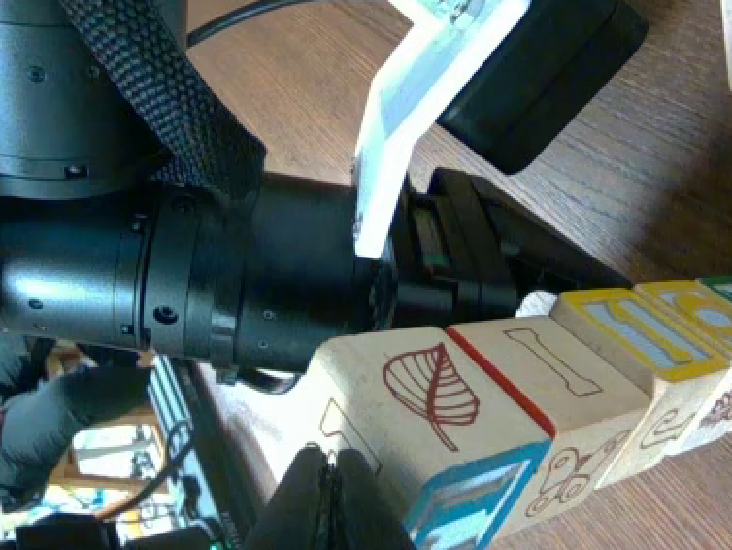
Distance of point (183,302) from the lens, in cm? Depth: 15.4 centimetres.
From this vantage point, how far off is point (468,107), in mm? 137 millimetres from the camera.
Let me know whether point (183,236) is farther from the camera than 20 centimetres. No.
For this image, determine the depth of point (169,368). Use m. Around 0.535 metres.
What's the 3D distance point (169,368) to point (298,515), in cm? approx 49.4 centimetres
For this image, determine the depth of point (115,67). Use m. Point (115,67) sits about 0.111 metres away.
